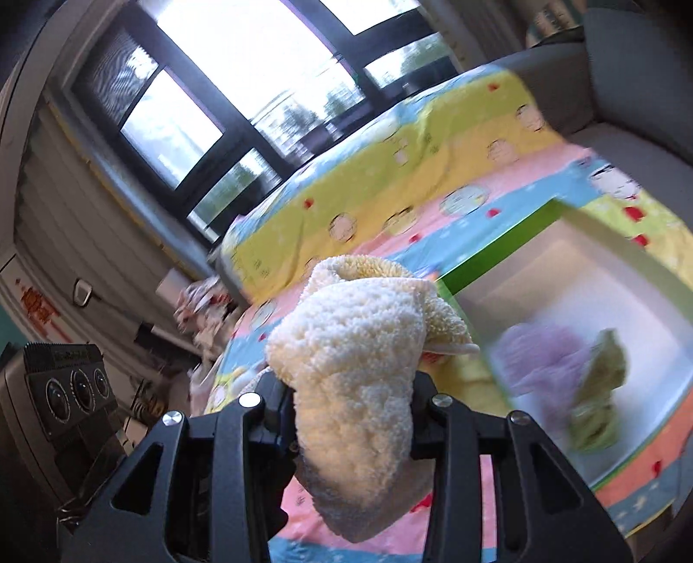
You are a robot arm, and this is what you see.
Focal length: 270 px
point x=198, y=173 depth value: 45.9 in.
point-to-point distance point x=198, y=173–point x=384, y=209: 43.4 in.
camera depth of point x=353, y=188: 24.3 in.
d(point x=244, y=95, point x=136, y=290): 51.5 in.
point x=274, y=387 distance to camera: 3.3 in.
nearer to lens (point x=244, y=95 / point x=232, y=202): Point x=244, y=95.
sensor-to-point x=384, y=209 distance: 24.1 in.
